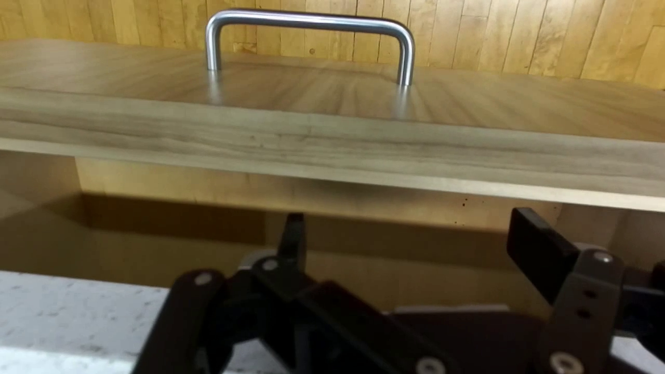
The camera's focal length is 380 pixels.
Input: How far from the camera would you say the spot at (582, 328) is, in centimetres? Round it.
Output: 8
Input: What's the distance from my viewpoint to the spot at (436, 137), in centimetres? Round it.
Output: 14
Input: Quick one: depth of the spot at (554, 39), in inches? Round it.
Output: 33
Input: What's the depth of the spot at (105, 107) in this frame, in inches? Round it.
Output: 6
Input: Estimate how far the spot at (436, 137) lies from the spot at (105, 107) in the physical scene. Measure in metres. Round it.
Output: 0.12
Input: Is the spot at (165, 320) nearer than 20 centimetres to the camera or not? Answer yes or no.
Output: Yes
